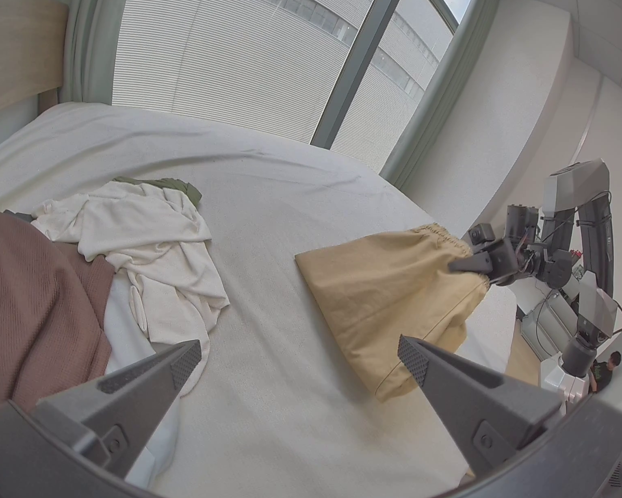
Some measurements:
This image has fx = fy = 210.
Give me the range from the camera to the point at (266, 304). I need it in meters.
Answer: Its depth is about 0.280 metres.
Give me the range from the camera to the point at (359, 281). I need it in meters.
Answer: Its depth is about 0.280 metres.
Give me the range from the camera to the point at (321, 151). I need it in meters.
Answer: Its depth is about 1.225 metres.
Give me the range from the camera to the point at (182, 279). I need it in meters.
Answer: Its depth is about 0.209 metres.
